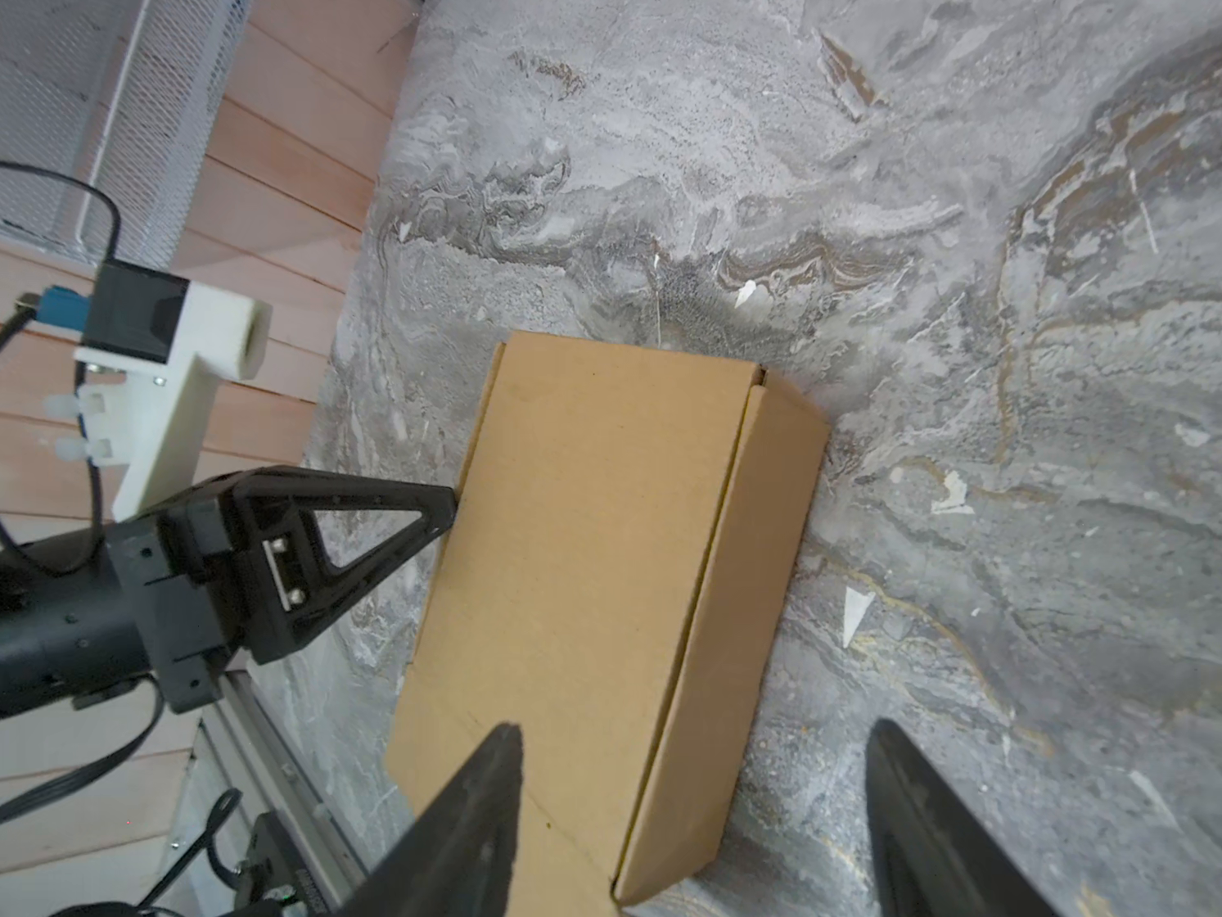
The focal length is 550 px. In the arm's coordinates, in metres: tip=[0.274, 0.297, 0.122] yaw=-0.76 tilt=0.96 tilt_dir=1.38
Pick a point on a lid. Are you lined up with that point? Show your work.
Lid: pixel (598, 553)
Going straight down, the gripper lands at: (891, 685)
Offset right in the picture ≈ -0.080 m
Offset up in the picture ≈ 0.041 m
Picture right, in the arm's axes = (cos(yaw), sin(yaw)) = (cos(-0.76), sin(-0.76)) = (0.725, -0.689)
Picture up, in the arm's axes = (-sin(yaw), cos(yaw)) = (0.689, 0.725)
Move = offset right · picture right + offset up · picture up = -0.080 · (0.725, -0.689) + 0.041 · (0.689, 0.725) = (-0.030, 0.085) m
Goal = tip + move = (0.274, 0.297) + (-0.030, 0.085) = (0.244, 0.382) m
Length of the move = √((-0.030)² + 0.085²) = 0.090 m
Lined up (within 0.02 m)? 0.090 ≥ 0.02, so no
